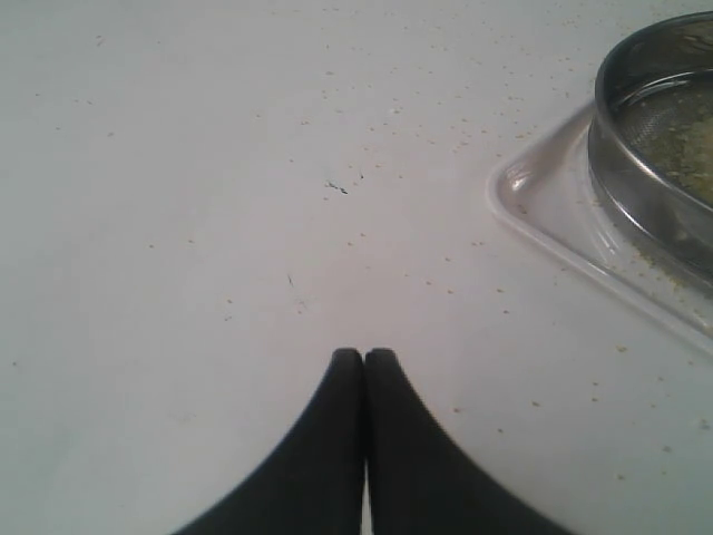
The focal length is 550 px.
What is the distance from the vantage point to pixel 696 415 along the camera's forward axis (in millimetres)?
224

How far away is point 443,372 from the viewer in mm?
238

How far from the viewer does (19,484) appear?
8.28 inches

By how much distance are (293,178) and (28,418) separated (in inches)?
6.93

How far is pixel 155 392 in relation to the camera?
23.4cm

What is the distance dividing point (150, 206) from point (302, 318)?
11.9 centimetres

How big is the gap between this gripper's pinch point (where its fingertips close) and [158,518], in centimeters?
12.9

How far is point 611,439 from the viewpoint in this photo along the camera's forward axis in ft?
0.71

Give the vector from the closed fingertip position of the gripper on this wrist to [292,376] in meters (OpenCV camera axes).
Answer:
(-0.029, 0.026, 0.118)

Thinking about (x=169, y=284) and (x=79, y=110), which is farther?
(x=79, y=110)

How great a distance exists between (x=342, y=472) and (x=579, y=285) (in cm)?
22.5

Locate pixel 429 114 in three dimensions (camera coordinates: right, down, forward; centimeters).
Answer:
(4.9, -8.5, 36.2)

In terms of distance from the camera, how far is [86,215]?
0.31 metres

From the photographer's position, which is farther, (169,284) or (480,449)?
(169,284)

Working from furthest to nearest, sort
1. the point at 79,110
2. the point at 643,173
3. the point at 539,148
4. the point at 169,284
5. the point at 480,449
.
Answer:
the point at 79,110, the point at 539,148, the point at 169,284, the point at 643,173, the point at 480,449

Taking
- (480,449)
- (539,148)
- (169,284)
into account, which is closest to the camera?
(480,449)

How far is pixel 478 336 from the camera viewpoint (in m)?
0.25

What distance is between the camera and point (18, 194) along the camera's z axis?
0.32 meters

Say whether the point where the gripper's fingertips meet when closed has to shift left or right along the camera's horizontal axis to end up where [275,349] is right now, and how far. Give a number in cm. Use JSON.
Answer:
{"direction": "left", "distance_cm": 3.7}

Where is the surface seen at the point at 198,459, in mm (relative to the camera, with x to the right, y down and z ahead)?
(-61, 84, 215)

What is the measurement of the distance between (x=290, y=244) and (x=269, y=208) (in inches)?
1.20

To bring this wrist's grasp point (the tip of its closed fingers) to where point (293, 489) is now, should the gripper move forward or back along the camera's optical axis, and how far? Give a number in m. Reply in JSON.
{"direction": "back", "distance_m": 0.051}

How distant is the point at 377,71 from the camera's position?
397 mm

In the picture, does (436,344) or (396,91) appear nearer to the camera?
(436,344)

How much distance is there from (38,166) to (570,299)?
0.31 m

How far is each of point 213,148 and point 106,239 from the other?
0.289 feet

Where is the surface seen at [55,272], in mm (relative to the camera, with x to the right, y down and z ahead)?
(-151, 15, 280)
